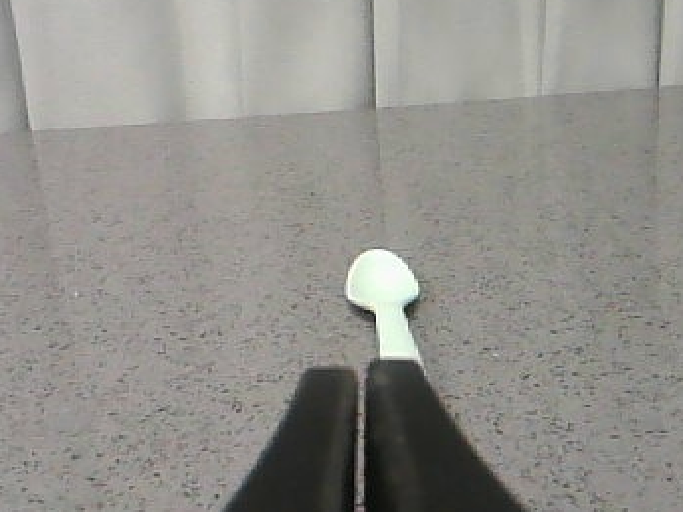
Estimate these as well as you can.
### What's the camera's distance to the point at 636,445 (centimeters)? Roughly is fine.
Approximately 34 centimeters.

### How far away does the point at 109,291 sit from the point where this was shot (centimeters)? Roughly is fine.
Estimated at 48 centimeters.

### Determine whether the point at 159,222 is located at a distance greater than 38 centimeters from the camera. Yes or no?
yes

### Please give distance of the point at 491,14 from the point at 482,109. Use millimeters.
Approximately 84 millimeters.

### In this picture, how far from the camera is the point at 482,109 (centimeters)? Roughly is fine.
Somewhere near 73 centimeters.

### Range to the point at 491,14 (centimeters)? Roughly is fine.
It's about 76 centimeters away.

